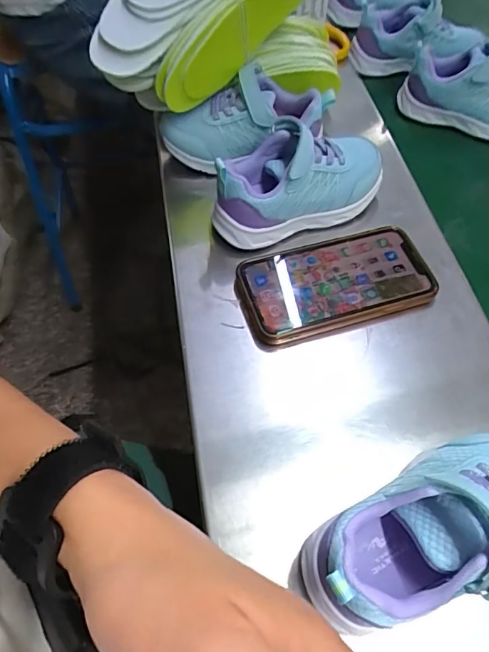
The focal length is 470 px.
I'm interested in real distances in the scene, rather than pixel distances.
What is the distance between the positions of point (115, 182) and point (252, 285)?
4.083 ft

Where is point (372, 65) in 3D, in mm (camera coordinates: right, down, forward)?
(161, -326, 591)

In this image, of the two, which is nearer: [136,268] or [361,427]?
[361,427]

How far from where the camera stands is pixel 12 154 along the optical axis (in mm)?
1319

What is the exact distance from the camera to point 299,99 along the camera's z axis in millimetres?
436

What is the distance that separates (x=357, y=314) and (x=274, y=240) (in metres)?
0.10

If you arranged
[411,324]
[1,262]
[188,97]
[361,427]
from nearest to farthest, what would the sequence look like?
[361,427] < [411,324] < [188,97] < [1,262]

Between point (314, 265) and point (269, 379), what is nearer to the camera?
point (269, 379)

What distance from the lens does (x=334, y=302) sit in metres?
0.37

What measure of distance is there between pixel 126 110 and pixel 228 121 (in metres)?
0.47

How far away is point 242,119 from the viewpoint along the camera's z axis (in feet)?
1.40

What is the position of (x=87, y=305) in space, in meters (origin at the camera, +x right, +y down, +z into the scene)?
(-0.414, -0.054, 1.238)

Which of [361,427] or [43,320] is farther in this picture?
[43,320]

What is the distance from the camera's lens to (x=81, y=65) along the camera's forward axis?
683 mm

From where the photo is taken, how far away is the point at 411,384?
13.61 inches

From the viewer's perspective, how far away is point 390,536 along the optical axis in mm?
274

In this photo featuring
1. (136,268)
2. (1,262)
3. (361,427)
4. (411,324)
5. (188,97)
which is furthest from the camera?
(136,268)

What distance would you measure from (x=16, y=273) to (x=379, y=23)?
1046 mm

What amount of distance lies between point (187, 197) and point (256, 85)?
12.8cm

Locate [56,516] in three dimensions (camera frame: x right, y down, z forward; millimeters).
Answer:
(-66, 67, 166)

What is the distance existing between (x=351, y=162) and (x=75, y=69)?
510 millimetres

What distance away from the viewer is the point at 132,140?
3.212 feet

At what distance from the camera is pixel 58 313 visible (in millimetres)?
1244
